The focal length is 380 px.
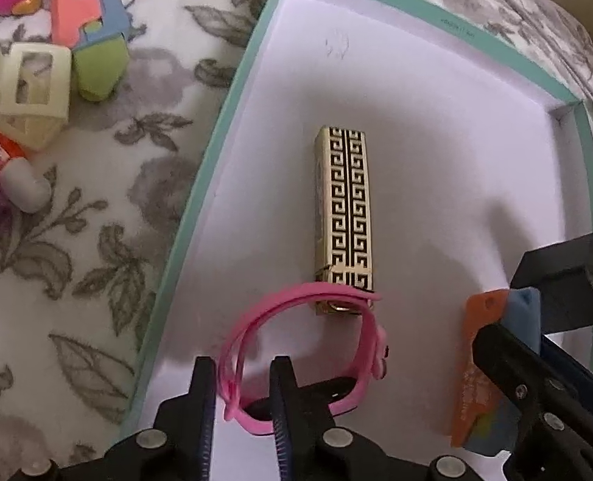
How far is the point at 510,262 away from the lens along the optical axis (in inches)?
7.21

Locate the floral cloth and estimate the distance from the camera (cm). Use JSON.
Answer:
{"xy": [95, 306], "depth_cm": 13.7}

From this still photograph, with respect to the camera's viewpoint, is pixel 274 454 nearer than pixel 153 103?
Yes

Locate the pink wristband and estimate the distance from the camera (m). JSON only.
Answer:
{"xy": [301, 335], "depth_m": 0.150}

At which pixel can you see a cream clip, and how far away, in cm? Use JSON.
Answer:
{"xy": [31, 98], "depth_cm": 13.0}

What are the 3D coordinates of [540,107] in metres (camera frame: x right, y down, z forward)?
(0.193, -0.105, 0.232)

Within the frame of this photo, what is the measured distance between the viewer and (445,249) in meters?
0.175

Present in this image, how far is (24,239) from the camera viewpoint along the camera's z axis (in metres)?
0.137

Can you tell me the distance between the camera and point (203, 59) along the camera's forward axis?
0.182m

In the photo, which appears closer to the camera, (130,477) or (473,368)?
(130,477)

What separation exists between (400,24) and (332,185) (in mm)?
148

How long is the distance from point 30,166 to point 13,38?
0.123 meters

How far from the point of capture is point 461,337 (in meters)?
0.165

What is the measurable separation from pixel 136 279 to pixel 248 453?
0.086 metres

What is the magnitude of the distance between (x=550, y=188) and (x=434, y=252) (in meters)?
0.120

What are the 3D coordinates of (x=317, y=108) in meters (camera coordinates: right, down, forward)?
(0.012, -0.067, 0.182)

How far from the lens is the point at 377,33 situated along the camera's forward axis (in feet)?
0.689

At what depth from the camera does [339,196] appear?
6.00 inches

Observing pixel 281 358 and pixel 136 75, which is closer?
pixel 281 358

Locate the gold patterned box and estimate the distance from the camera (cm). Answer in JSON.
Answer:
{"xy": [343, 208], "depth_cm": 15.1}

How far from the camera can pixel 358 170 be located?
6.22 inches
